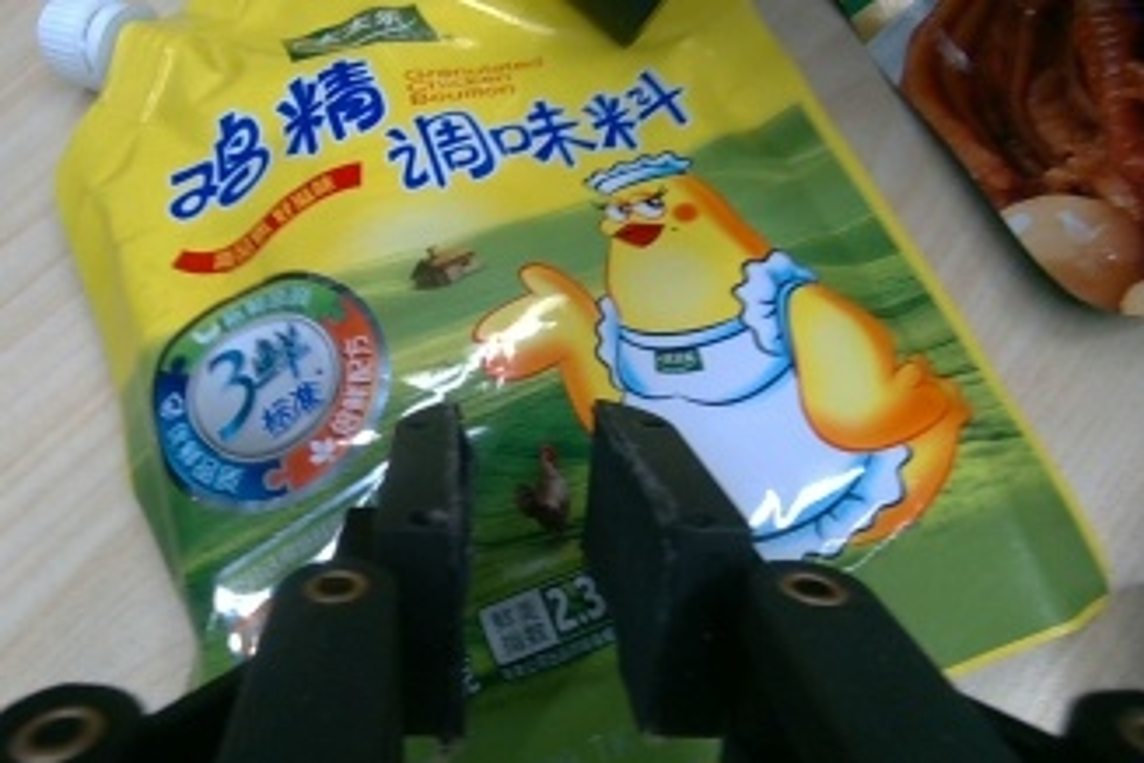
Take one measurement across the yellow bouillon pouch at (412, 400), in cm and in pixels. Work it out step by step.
Physical span ≈ 13.7 cm
Endpoints: (147, 510), (885, 206)
Span in pixels = sqrt((885 - 147)^2 + (510 - 206)^2) = 798 px
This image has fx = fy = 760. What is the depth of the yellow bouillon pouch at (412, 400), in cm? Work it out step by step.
Distance = focal length * physical span / span in pixels = 760 * 13.7 / 798 = 13.0 cm
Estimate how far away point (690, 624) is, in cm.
7.1
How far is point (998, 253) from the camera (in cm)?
14.0
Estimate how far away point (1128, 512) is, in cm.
12.1
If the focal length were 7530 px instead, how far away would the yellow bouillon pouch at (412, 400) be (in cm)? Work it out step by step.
Distance = focal length * physical span / span in pixels = 7530 * 13.7 / 798 = 129.3 cm
